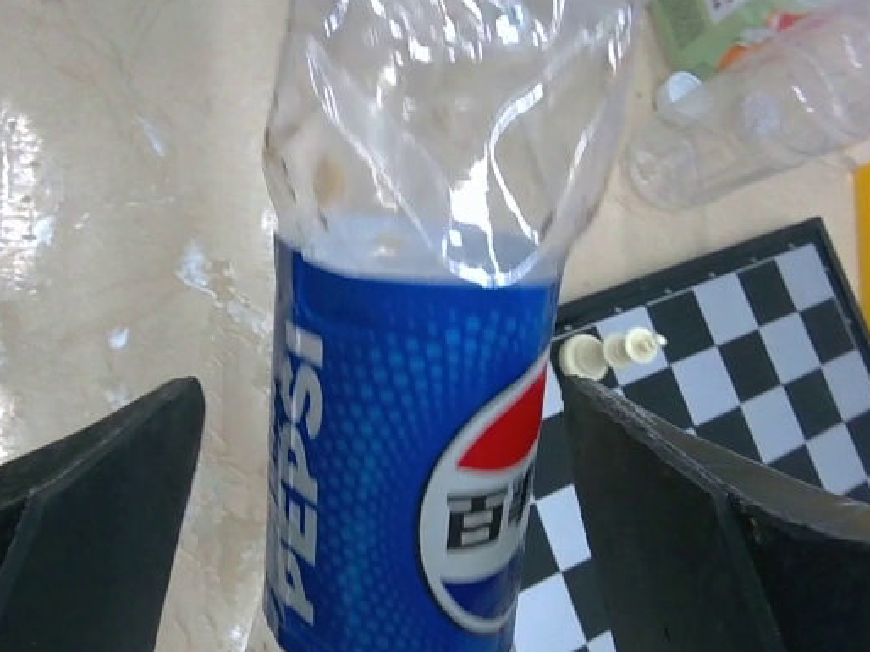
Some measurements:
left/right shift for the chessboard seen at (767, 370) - Right by 22.4 cm.
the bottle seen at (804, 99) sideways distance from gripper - Right by 19.1 cm.
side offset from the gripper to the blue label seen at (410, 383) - Right by 0.5 cm.
